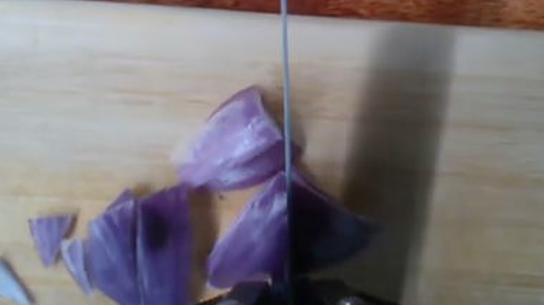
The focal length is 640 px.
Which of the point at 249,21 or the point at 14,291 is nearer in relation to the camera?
the point at 249,21

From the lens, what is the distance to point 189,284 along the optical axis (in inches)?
10.47

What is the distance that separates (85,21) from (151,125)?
0.047 m

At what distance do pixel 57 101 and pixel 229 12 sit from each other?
0.076 metres

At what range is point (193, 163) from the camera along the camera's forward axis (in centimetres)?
25.8

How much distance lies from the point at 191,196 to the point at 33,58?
0.267 ft

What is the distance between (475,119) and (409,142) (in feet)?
0.089

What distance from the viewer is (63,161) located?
26.2 centimetres

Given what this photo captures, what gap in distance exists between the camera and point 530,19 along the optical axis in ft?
0.840

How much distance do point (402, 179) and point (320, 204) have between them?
36mm

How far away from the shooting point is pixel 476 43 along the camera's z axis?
0.800ft

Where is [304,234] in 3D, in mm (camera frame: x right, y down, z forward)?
(13, 31, 248)

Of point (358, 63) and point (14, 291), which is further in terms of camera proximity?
point (14, 291)

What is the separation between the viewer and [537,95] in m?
0.247

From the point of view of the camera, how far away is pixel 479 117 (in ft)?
0.819

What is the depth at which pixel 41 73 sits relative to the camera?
25.4cm

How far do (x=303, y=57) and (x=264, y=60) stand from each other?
1.5cm

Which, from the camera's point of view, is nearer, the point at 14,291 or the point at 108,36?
the point at 108,36

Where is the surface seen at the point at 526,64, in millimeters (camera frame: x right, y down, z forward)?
(99, -34, 244)

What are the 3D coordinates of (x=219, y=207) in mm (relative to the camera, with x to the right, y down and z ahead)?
(-21, 22, 262)

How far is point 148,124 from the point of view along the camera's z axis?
10.11 inches
